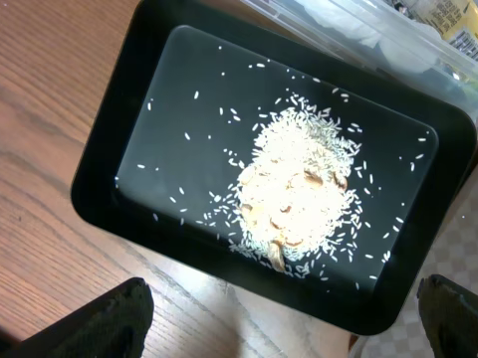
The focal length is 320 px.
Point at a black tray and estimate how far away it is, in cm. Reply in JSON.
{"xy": [190, 44], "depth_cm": 27.5}
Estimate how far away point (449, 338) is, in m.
0.081
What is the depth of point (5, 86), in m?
0.285
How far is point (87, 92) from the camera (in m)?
0.284
